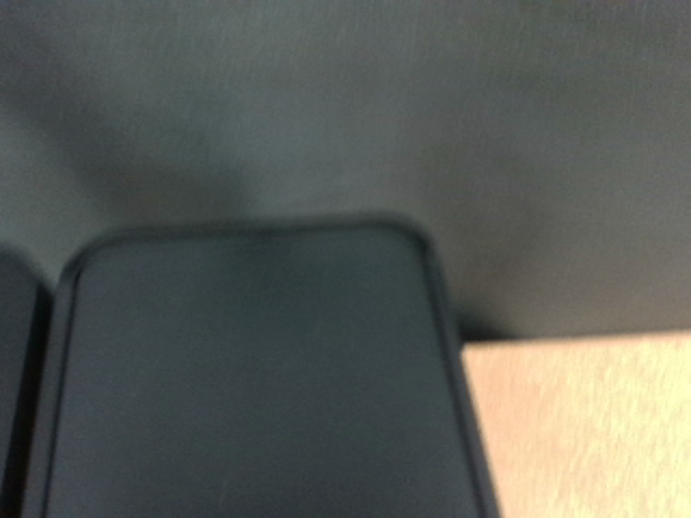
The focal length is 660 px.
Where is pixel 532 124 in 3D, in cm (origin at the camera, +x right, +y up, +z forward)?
(8.5, 6.5, 31.9)

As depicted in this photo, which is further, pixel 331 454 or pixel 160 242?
pixel 160 242

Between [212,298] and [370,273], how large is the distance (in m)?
0.049

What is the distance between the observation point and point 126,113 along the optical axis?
0.976ft

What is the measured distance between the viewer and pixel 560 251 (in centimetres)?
41.1

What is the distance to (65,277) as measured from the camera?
0.674 feet

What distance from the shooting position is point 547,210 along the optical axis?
376 mm

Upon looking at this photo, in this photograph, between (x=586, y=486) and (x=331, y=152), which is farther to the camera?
(x=586, y=486)

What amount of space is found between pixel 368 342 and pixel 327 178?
182 mm

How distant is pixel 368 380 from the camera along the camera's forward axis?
7.37 inches

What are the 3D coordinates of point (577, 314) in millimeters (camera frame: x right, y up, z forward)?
(165, -41, 494)

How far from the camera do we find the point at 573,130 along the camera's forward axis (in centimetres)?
31.5

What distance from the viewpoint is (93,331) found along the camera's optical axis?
19.4cm

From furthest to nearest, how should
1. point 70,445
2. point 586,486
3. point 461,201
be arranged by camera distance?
point 586,486, point 461,201, point 70,445

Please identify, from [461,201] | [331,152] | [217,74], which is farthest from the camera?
[461,201]

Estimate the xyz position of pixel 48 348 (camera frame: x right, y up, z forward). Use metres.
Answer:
(-0.088, -0.026, 0.191)

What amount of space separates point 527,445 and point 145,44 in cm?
38.0

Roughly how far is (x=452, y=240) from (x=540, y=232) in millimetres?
57

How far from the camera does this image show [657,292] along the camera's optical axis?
0.457 m

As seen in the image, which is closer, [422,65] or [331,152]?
[422,65]

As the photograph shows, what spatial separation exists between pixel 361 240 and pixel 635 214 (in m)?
0.213

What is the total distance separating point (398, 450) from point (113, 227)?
27.0 cm

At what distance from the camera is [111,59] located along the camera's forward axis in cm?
26.8
